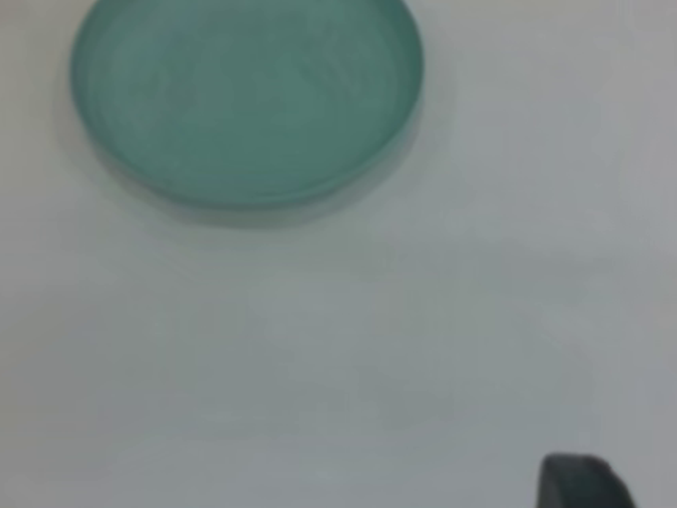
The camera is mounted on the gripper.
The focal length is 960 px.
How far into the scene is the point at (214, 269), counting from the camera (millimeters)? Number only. 507
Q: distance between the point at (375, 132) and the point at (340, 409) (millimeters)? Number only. 170
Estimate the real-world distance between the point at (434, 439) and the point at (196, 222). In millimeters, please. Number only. 174
